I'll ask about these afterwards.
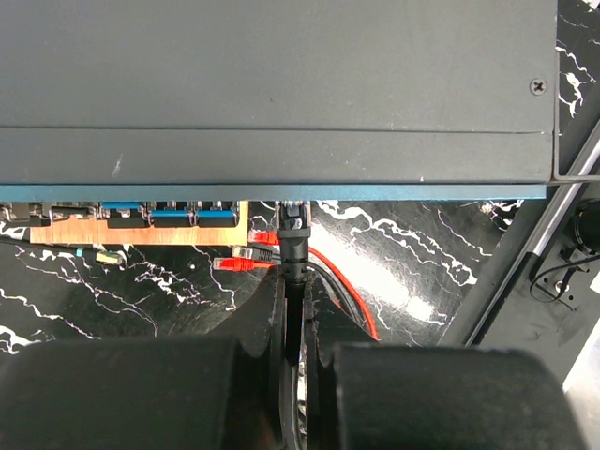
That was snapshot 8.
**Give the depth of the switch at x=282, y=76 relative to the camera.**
It's 4.2 in away.

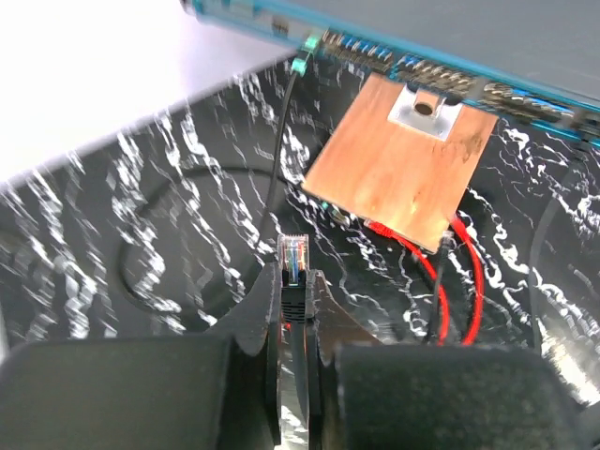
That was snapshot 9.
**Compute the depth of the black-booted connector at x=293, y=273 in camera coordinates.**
Roughly 5.5 in.

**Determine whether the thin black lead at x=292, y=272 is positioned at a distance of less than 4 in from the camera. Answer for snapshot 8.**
no

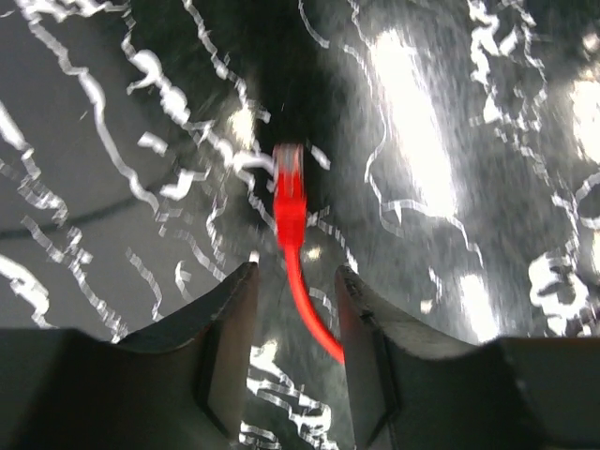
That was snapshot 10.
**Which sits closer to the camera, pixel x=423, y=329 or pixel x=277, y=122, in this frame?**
Pixel x=423, y=329, it seems.

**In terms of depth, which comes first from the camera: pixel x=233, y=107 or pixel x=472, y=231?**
Pixel x=233, y=107 sits closer.

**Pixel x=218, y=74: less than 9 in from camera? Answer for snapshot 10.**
yes

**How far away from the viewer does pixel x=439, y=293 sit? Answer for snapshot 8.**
Approximately 17.1 in.

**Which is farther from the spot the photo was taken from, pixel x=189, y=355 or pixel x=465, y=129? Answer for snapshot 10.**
Pixel x=465, y=129, it's more distant.

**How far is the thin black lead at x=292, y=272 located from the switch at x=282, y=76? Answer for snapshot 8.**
My estimate is 2.4 in.

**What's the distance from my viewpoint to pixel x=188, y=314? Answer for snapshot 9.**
Close to 20.6 in.

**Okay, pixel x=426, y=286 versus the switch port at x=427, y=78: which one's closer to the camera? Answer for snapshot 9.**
The switch port at x=427, y=78, I think.

